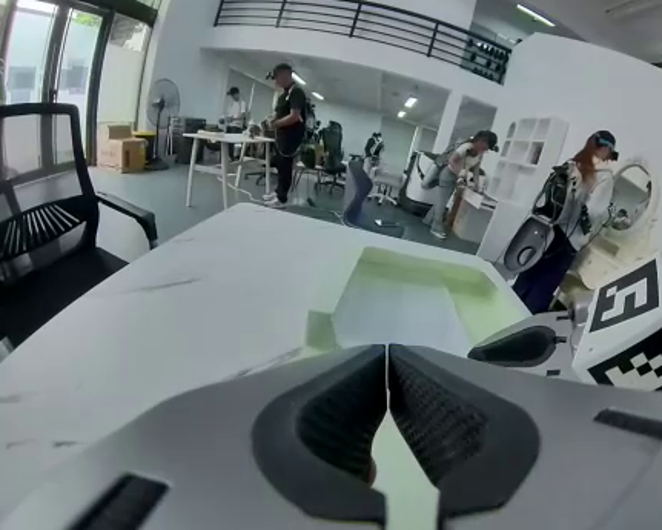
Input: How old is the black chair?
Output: I can't tell the chair's age from the photo.
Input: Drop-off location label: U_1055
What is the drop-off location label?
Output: The drop-off location label is U_1055.
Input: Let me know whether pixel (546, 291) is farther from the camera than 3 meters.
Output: Nope
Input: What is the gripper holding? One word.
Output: Nothing
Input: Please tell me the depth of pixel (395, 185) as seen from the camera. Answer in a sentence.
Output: As far as I can tell, pixel (395, 185) is 4.12 meters from the camera.
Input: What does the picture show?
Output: A gripper is held over a white table with a pale green tray on it, in a bright room where several people wearing caps or headgear stand in the background.
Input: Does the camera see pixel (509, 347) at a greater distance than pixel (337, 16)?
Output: Nope
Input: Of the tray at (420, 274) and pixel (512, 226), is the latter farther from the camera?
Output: Yep
